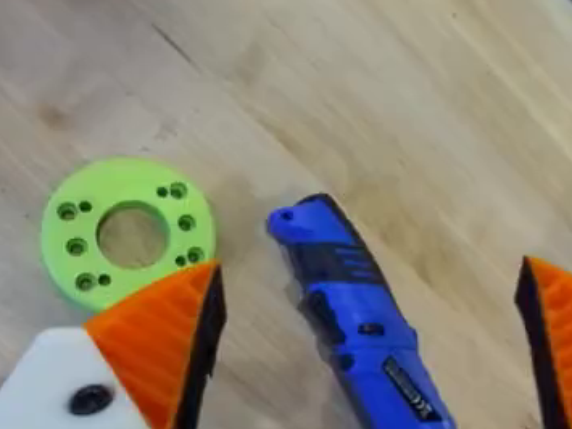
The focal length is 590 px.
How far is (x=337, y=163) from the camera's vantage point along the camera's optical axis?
1.322 feet

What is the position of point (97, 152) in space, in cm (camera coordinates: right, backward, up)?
(-10.6, -35.3, 3.5)

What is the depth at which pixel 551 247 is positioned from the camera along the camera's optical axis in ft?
1.486

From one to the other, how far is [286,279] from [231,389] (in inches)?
2.89

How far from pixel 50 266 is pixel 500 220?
31.0 cm

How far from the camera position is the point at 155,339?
0.149 metres

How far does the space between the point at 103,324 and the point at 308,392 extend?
0.232 metres

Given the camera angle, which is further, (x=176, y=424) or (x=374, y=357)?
(x=374, y=357)

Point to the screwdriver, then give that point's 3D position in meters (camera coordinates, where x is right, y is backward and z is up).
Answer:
(368,341), at (0.047, -0.333, -0.073)

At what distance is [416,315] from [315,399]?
0.302ft

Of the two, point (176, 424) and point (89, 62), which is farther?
point (89, 62)

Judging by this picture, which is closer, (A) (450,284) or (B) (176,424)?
(B) (176,424)

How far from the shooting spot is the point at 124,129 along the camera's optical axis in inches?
14.18

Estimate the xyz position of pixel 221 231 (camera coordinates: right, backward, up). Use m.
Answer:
(-0.038, -0.367, -0.010)

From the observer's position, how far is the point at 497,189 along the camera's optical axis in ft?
1.463

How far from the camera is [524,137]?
0.466 m

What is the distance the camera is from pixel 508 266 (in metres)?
0.434

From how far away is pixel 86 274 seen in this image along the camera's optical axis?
1.049ft
